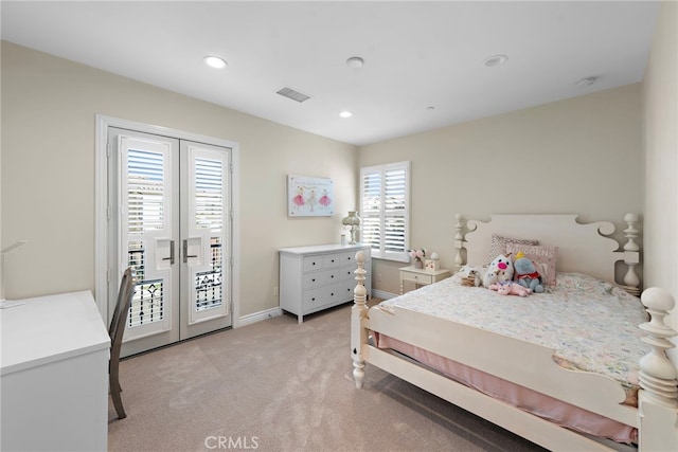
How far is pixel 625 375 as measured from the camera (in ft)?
3.95

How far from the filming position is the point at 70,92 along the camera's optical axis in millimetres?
2205

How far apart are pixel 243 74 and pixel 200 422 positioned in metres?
2.67

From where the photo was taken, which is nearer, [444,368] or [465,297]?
[444,368]

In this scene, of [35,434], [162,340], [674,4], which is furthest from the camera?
[162,340]

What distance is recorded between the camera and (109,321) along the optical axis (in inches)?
96.5

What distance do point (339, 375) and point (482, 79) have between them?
2.88 m

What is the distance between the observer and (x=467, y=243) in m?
3.47

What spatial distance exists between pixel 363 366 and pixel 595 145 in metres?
3.08

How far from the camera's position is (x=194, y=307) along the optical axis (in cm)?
291

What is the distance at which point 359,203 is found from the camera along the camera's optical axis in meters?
4.73

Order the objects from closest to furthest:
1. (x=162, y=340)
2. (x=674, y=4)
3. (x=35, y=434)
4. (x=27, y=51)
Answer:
1. (x=35, y=434)
2. (x=674, y=4)
3. (x=27, y=51)
4. (x=162, y=340)

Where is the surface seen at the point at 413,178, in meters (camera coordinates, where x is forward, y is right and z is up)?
(4.07, 1.11, 0.71)

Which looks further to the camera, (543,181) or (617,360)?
(543,181)

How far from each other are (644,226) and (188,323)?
14.6 ft

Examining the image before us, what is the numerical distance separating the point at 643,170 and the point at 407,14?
101 inches

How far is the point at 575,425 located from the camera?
49.6 inches

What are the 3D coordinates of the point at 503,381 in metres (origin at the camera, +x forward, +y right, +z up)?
(1.46, 0.88, -0.83)

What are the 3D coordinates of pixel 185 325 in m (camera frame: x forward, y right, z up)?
(2.87, -1.61, -1.05)

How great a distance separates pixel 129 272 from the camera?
71.9 inches

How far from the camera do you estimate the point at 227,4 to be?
5.31 ft

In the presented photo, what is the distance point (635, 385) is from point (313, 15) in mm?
2493
